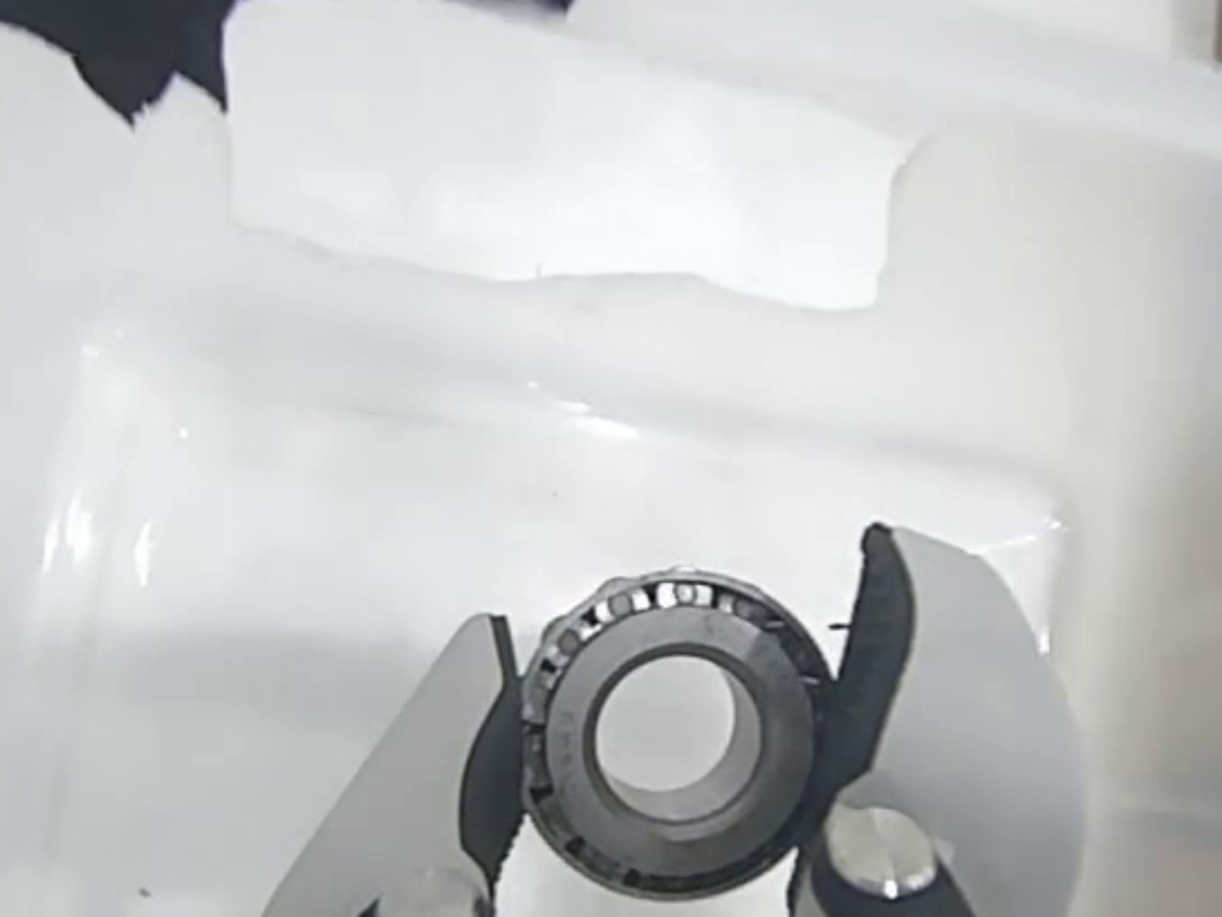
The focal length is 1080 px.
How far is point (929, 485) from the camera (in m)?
0.184
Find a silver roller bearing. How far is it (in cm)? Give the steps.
Pixel: (700, 835)
Opposite edges: (639, 892), (697, 572)
Apparent size = √((697 − 639)² + (892 − 572)²) = 325 px
Real size ≈ 3.7 cm
Distance = focal length × real size / apparent size = 1080 × 3.7 / 325 = 12.3 cm
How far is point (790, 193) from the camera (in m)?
0.109
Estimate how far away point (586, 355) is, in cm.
17.6
